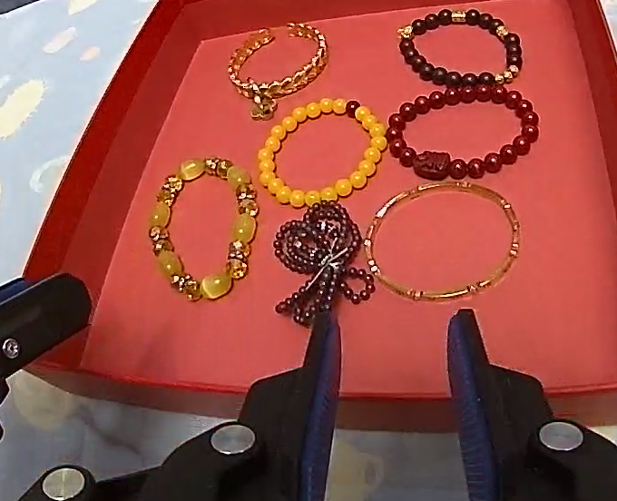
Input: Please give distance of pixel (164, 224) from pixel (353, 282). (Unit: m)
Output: 0.104 m
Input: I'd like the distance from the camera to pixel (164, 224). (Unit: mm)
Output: 270 mm
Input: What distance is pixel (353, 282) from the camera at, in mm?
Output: 221 mm
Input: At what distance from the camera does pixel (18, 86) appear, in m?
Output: 0.419 m
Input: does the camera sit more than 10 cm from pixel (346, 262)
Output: Yes
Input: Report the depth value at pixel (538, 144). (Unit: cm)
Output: 22.5 cm
